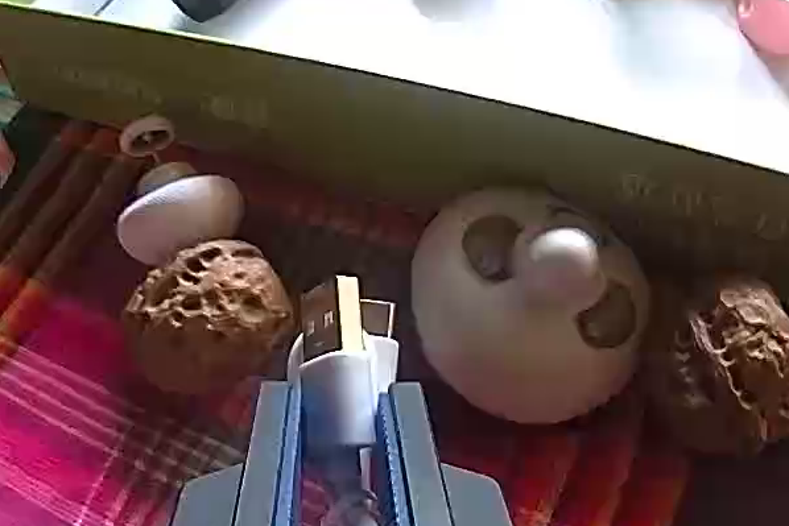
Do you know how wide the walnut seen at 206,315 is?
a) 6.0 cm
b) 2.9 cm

b)

